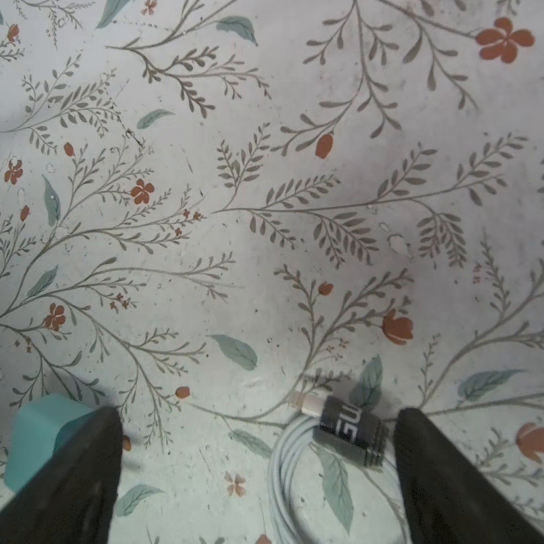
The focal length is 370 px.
Teleop question: on the wrist feed, do I drive up or down to aim at the small teal cube plug charger at pixel (47,435)?
=> down
From the jaws, how far left or right is the small teal cube plug charger at pixel (47,435), in cm? Just the number. Positive means right.
=> -10.3
If the gripper moves 2.2cm in the direction it points, is it still short of the small teal cube plug charger at pixel (47,435), or not?
=> Yes
